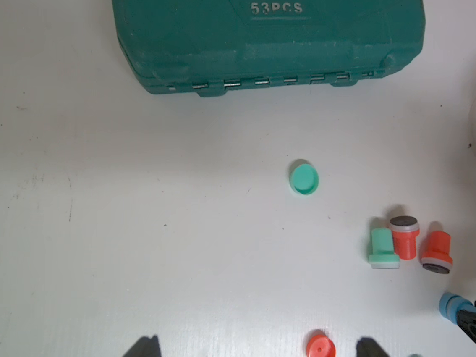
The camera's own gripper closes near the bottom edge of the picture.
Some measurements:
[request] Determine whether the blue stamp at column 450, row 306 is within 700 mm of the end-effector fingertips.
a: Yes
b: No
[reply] a
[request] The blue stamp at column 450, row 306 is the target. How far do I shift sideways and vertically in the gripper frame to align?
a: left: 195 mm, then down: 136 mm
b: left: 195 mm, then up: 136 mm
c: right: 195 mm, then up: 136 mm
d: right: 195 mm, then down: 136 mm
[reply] d
